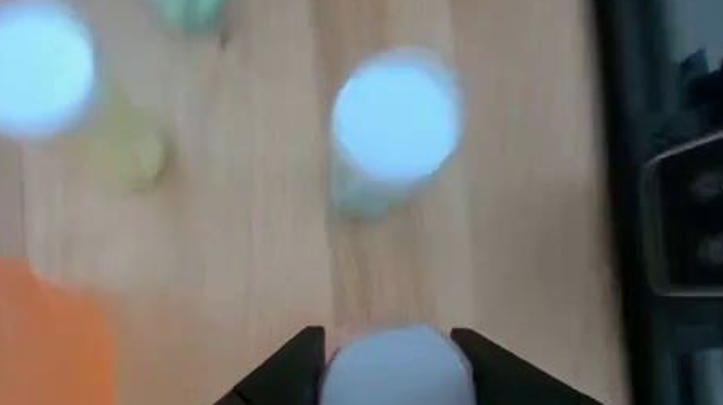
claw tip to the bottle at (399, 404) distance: 25 mm
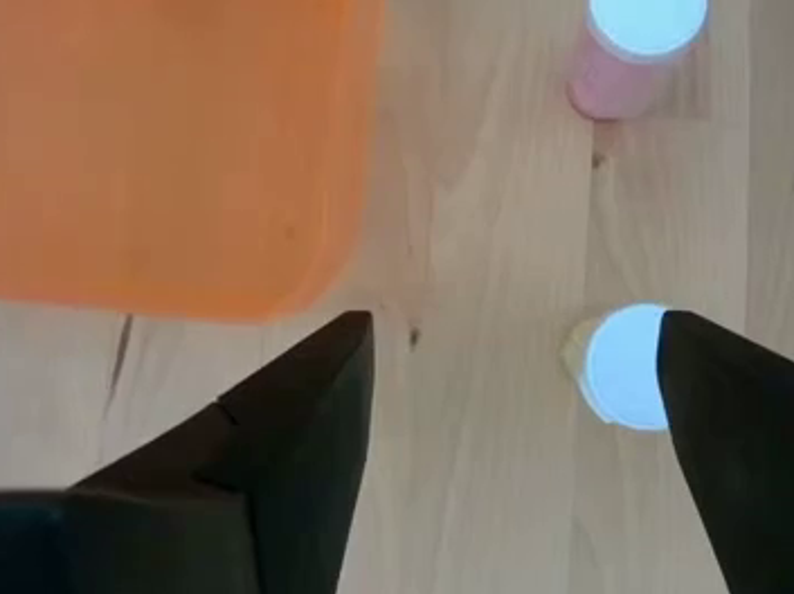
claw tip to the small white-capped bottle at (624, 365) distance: 52 mm
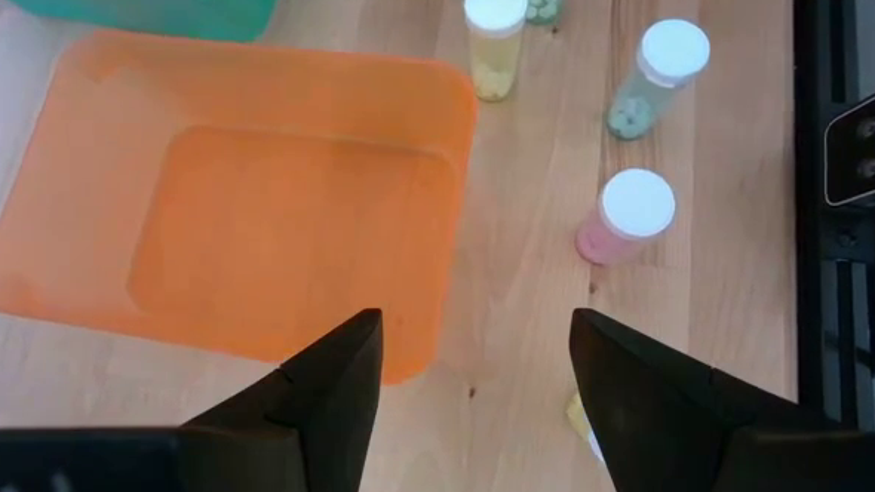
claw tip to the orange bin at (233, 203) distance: 196 mm
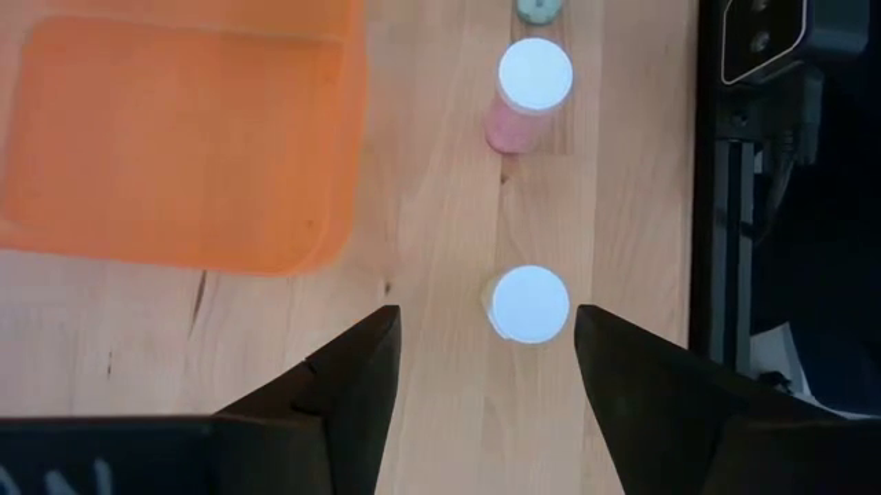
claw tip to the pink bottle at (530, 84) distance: 94 mm
